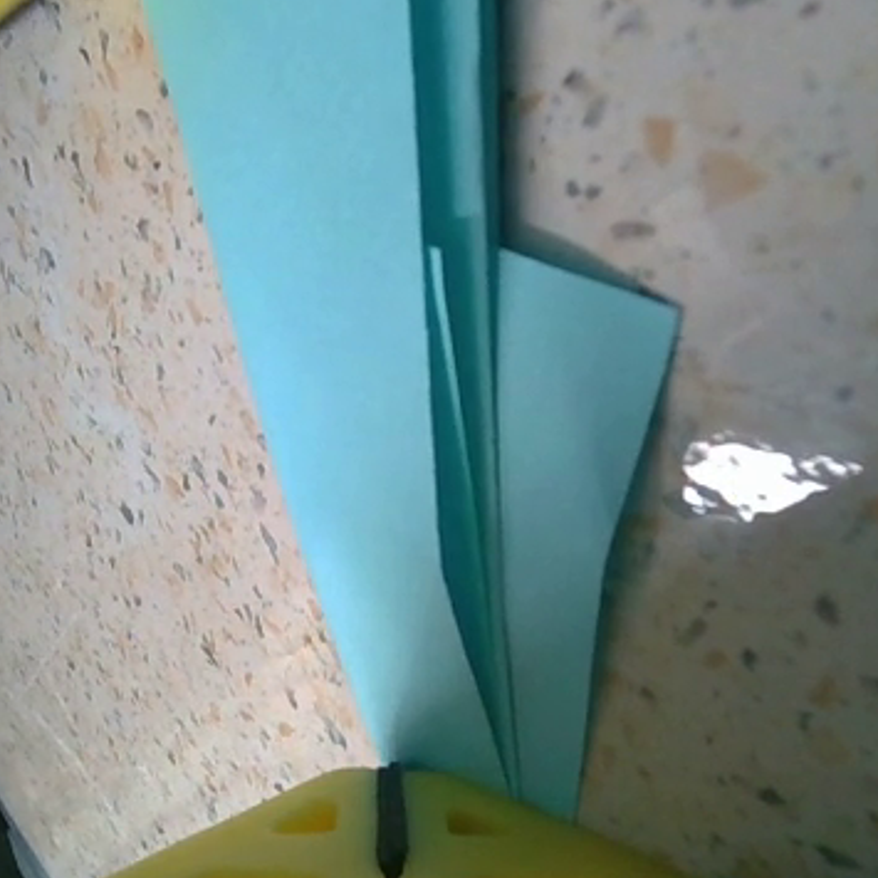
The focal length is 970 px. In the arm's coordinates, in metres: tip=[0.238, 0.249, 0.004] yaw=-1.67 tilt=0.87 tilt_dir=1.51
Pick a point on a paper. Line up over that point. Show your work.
Paper: at (456, 392)
Going straight down, the gripper lands at: (429, 804)
Error right in the image ≈ 0.004 m
Error up in the image ≈ 0.046 m
Image right, in the arm's axes = (cos(yaw), sin(yaw)) = (cos(-1.67), sin(-1.67)) = (-0.099, -0.995)
Image up, in the arm's axes = (-sin(yaw), cos(yaw)) = (0.995, -0.099)
Move = error right × image right + error up × image up = 0.004 × (-0.099, -0.995) + 0.046 × (0.995, -0.099) = (0.045, -0.009) m
New position = tip + move = (0.238, 0.249) + (0.045, -0.009) = (0.283, 0.240) m
Distance to move = √(0.045² + (-0.009)²) = 0.046 m
Lined up to begin with (within 0.02 m)? 0.046 ≥ 0.02, so no
